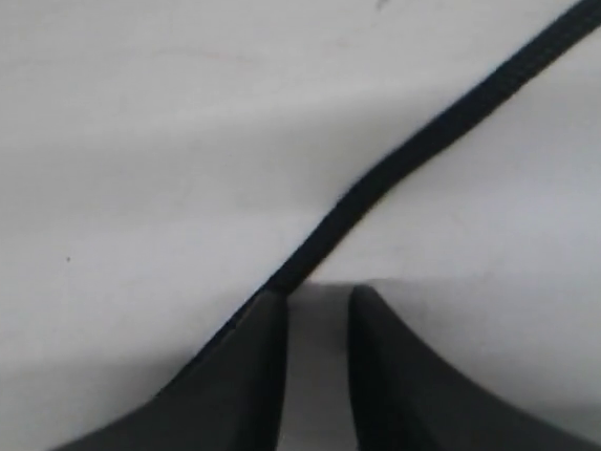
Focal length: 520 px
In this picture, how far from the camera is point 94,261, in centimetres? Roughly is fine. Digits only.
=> 14
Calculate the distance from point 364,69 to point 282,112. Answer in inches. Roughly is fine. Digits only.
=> 1
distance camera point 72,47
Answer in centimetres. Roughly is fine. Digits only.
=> 13
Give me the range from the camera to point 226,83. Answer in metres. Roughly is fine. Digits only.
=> 0.13
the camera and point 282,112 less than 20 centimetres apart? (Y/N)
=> Y.
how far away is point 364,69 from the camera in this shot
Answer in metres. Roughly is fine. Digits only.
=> 0.12
